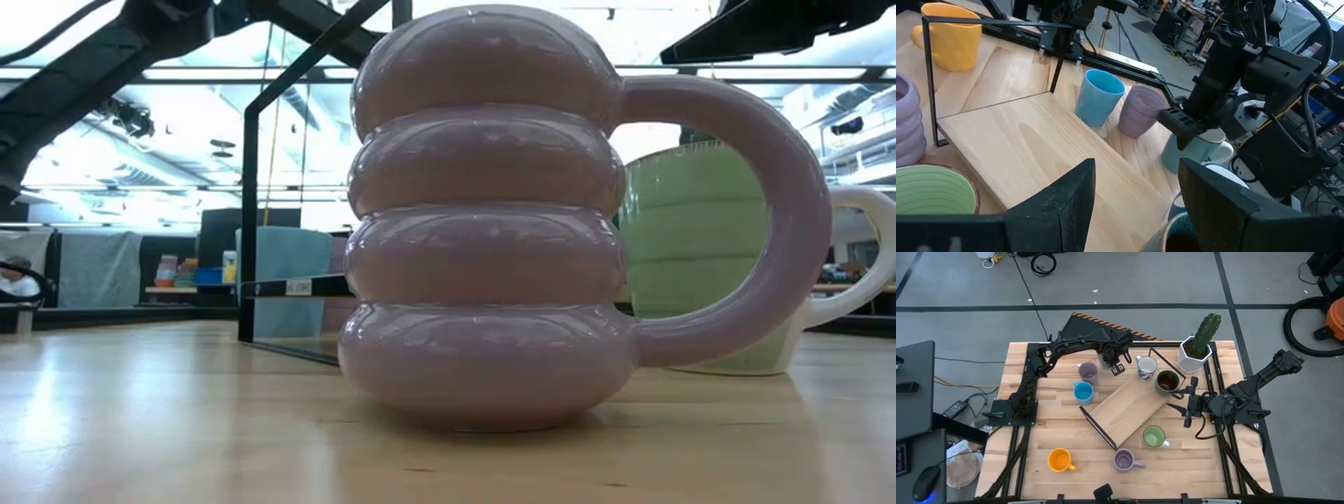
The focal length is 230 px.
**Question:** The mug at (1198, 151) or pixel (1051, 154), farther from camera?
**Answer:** The mug at (1198, 151)

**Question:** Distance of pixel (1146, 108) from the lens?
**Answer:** 47.5 cm

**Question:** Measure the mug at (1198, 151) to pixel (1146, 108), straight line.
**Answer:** 13.6 cm

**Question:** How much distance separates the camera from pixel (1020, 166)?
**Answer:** 30.4 cm

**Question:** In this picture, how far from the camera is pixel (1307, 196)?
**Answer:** 231.2 cm

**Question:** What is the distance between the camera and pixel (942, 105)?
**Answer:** 37.5 cm

